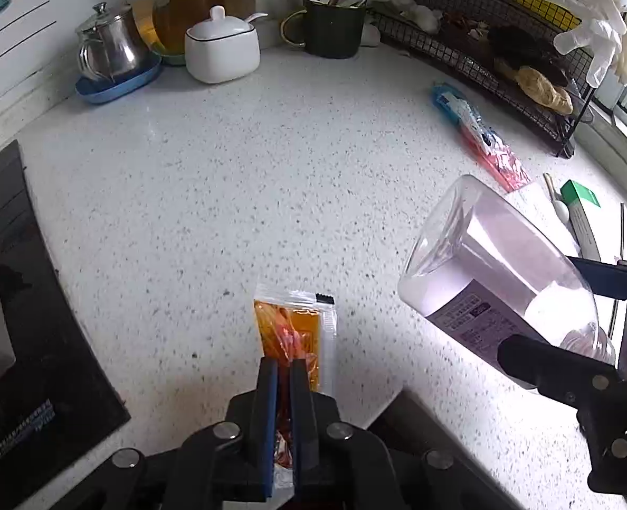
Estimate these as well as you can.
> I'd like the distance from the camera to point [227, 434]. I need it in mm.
68mm
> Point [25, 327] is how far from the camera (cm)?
16.1cm
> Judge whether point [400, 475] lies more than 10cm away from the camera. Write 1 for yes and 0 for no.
0
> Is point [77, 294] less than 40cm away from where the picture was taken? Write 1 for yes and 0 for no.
1
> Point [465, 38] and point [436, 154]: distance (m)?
0.269m
